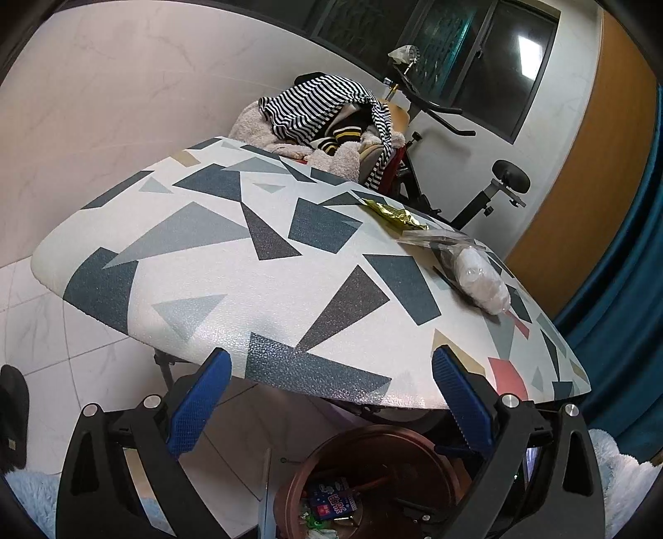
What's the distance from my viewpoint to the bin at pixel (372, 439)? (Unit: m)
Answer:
~0.323 m
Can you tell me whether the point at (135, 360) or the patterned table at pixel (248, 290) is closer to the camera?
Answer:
the patterned table at pixel (248, 290)
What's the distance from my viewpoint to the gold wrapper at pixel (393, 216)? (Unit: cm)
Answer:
~44.8 cm
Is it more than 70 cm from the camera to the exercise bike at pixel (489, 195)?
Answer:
yes
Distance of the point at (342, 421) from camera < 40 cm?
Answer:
no
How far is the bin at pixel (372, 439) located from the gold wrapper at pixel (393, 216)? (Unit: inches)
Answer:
~14.9 in
